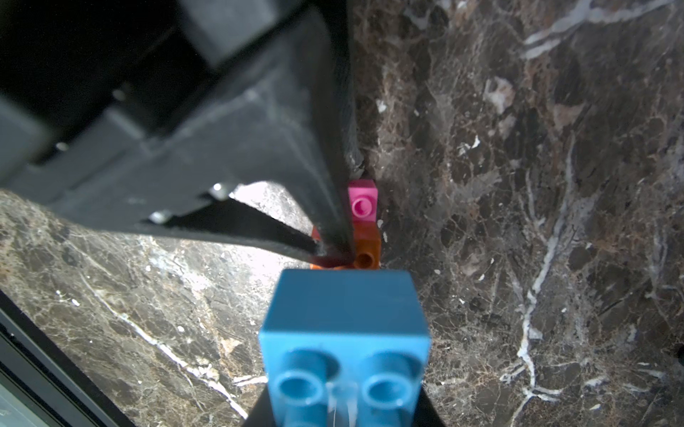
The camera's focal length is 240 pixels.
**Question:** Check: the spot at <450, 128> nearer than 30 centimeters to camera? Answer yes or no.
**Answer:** yes

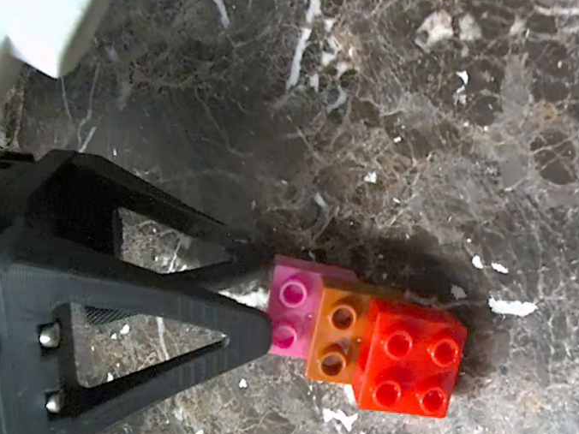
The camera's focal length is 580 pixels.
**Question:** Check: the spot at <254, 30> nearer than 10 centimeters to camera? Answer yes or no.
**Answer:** no

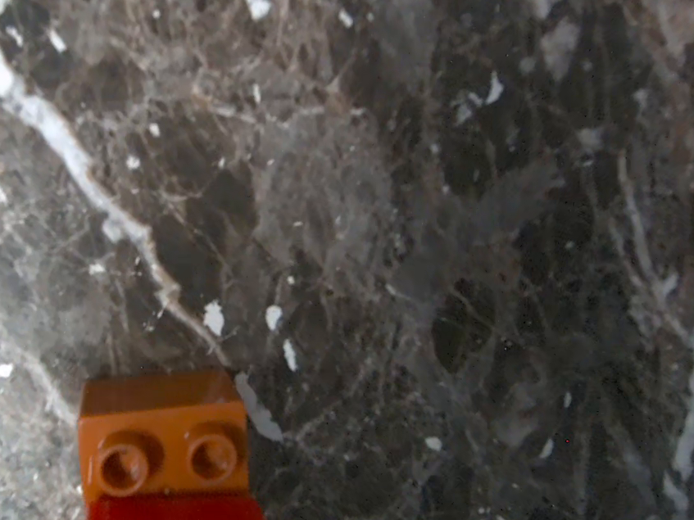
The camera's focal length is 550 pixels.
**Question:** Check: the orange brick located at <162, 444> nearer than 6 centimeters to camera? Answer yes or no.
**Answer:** no

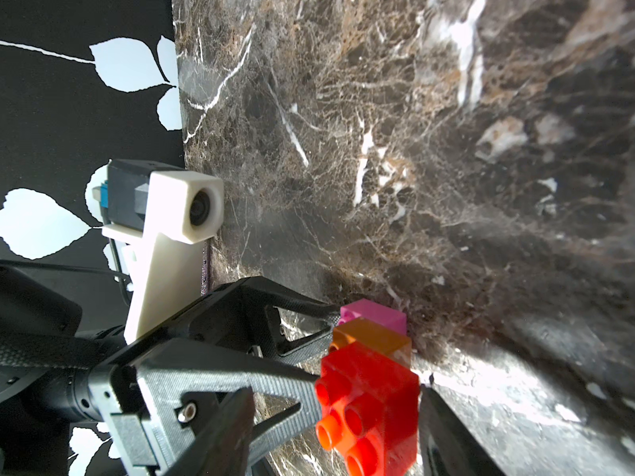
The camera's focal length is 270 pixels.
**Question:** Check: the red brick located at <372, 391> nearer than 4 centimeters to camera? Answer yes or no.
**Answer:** no

